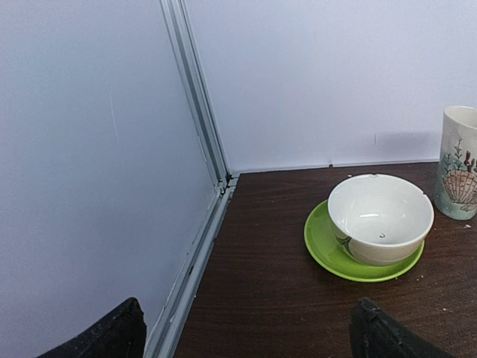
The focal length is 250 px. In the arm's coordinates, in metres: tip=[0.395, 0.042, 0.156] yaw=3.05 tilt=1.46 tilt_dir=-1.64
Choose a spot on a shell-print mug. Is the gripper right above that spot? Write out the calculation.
Shell-print mug: at (456, 183)
Spot straight below the gripper: below the picture
Gap right in the picture ≈ 0.257 m
Gap up in the picture ≈ 0.161 m
Picture right, in the arm's axes = (cos(yaw), sin(yaw)) = (cos(3.05), sin(3.05)) = (-0.996, 0.091)
Picture up, in the arm's axes = (-sin(yaw), cos(yaw)) = (-0.091, -0.996)
Move = gap right · picture right + gap up · picture up = 0.257 · (-0.996, 0.091) + 0.161 · (-0.091, -0.996) = (-0.271, -0.137) m
Target = tip + move = (0.395, 0.042) + (-0.271, -0.137) = (0.124, -0.095) m
Length of the move = √((-0.271)² + (-0.137)²) = 0.304 m
Lined up (within 0.02 m)? 0.304 ≥ 0.02, so no
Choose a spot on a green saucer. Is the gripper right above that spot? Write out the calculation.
Green saucer: at (325, 250)
Spot straight below the gripper: below the picture
Gap right in the picture ≈ 0.068 m
Gap up in the picture ≈ 0.148 m
Picture right, in the arm's axes = (cos(yaw), sin(yaw)) = (cos(3.05), sin(3.05)) = (-0.996, 0.091)
Picture up, in the arm's axes = (-sin(yaw), cos(yaw)) = (-0.091, -0.996)
Move = gap right · picture right + gap up · picture up = 0.068 · (-0.996, 0.091) + 0.148 · (-0.091, -0.996) = (-0.081, -0.141) m
Target = tip + move = (0.395, 0.042) + (-0.081, -0.141) = (0.314, -0.099) m
Length of the move = √((-0.081)² + (-0.141)²) = 0.163 m
Lined up (within 0.02 m)? 0.163 ≥ 0.02, so no
